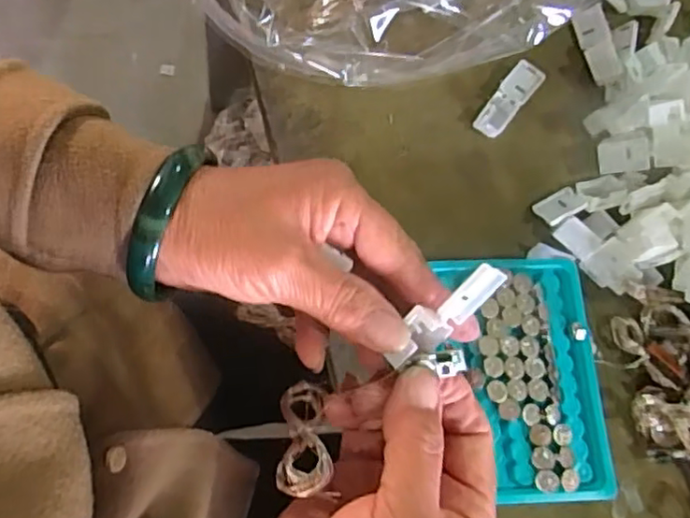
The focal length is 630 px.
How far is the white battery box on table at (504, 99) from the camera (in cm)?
41.1
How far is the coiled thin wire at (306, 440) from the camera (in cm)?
25.8
